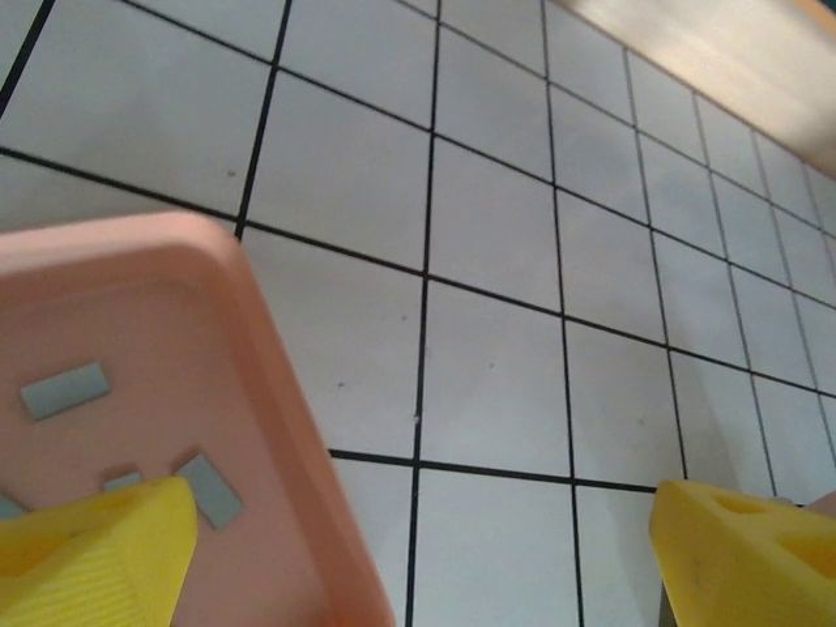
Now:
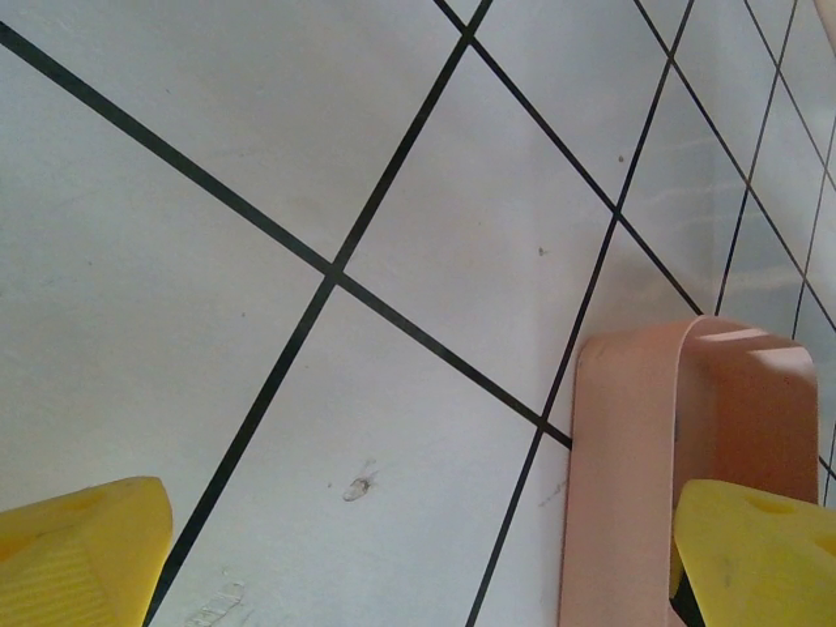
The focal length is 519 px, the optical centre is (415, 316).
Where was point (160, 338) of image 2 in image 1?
out of view
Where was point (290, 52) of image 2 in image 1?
out of view
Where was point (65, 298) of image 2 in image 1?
out of view
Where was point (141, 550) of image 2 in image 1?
on the gripper
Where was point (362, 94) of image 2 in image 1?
out of view
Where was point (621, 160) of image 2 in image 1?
[231, 174]
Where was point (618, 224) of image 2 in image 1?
[246, 229]
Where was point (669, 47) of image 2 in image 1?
[269, 58]
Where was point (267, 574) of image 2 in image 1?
out of view
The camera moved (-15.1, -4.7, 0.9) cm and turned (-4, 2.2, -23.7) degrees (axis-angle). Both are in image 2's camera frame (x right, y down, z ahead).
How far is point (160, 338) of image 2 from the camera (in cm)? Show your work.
In image 1: out of view, so can't triangulate
Estimated depth ≈ 11.8 cm
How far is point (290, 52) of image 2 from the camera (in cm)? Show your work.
In image 1: out of view, so can't triangulate
Estimated depth ≈ 14.0 cm
